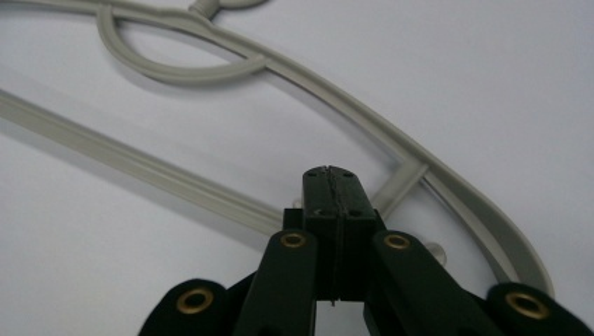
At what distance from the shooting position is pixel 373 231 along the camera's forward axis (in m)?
0.077

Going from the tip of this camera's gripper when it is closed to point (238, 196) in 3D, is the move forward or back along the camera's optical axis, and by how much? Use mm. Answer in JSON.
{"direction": "forward", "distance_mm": 33}

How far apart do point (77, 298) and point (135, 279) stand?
0.080ft

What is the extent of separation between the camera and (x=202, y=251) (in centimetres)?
13.5

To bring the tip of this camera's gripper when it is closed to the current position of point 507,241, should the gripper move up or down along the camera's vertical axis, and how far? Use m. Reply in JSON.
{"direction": "down", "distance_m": 0.019}

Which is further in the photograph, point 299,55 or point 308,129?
point 299,55

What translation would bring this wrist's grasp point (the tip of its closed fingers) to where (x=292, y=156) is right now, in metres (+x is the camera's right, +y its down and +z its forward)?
(-0.011, -0.015, 0.042)

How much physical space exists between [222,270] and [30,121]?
0.145 meters

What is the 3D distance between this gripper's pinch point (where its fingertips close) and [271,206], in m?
0.031

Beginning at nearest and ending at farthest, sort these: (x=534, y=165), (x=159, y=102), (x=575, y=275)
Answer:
(x=575, y=275), (x=534, y=165), (x=159, y=102)

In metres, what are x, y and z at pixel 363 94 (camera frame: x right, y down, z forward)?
(0.038, -0.042, 0.170)

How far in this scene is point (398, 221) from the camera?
127 mm

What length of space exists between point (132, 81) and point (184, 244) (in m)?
0.105

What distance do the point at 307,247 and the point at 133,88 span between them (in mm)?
157

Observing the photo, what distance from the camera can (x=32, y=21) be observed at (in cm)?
20.2

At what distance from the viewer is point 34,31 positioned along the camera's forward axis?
0.650ft

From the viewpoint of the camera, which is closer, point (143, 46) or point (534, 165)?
point (534, 165)

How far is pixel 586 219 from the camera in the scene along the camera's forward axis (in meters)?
0.136

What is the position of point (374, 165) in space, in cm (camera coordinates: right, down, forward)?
(3.7, -0.1, 14.4)

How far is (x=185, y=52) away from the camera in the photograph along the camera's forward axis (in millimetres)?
187

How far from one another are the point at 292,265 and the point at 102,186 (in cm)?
12.8

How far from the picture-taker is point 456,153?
5.99 inches

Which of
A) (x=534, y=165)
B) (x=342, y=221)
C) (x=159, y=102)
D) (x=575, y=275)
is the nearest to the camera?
(x=342, y=221)

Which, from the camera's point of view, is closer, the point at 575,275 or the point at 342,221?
the point at 342,221

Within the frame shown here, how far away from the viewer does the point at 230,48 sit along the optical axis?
0.184 meters

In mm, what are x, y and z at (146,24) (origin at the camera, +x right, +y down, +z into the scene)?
(-98, -95, 198)

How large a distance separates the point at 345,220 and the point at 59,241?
0.450 feet
